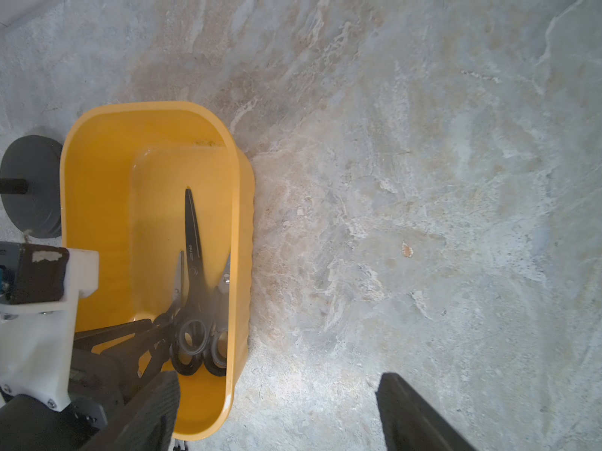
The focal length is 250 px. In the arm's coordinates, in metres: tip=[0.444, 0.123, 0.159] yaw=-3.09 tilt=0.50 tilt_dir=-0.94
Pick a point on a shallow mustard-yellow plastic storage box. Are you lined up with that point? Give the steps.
Shallow mustard-yellow plastic storage box: pixel (139, 151)
Spot straight below the gripper: (323, 289)
Offset right in the picture ≈ -0.187 m
Offset up in the picture ≈ 0.125 m
Picture right, in the arm's axes = (cos(yaw), sin(yaw)) = (cos(-3.09), sin(-3.09)) = (-0.999, -0.052)
Picture up, in the arm's axes = (-sin(yaw), cos(yaw)) = (0.052, -0.999)
Move = offset right * picture right + offset up * picture up = -0.187 * (-0.999, -0.052) + 0.125 * (0.052, -0.999) = (0.193, -0.115) m
Target = tip + move = (0.444, 0.123) + (0.193, -0.115) = (0.637, 0.008) m
Distance to move = sqrt(0.193^2 + (-0.115)^2) = 0.225 m
Lined up (within 0.02 m)? 0.225 >= 0.02, so no
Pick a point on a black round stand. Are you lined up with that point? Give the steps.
Black round stand: pixel (28, 182)
Spot straight below the gripper: (323, 289)
Offset right in the picture ≈ -0.338 m
Offset up in the picture ≈ 0.101 m
Picture right, in the arm's axes = (cos(yaw), sin(yaw)) = (cos(-3.09), sin(-3.09)) = (-0.999, -0.052)
Picture up, in the arm's axes = (-sin(yaw), cos(yaw)) = (0.052, -0.999)
Move = offset right * picture right + offset up * picture up = -0.338 * (-0.999, -0.052) + 0.101 * (0.052, -0.999) = (0.343, -0.083) m
Target = tip + move = (0.444, 0.123) + (0.343, -0.083) = (0.787, 0.040) m
Distance to move = sqrt(0.343^2 + (-0.083)^2) = 0.353 m
Lined up (within 0.02 m)? 0.353 >= 0.02, so no
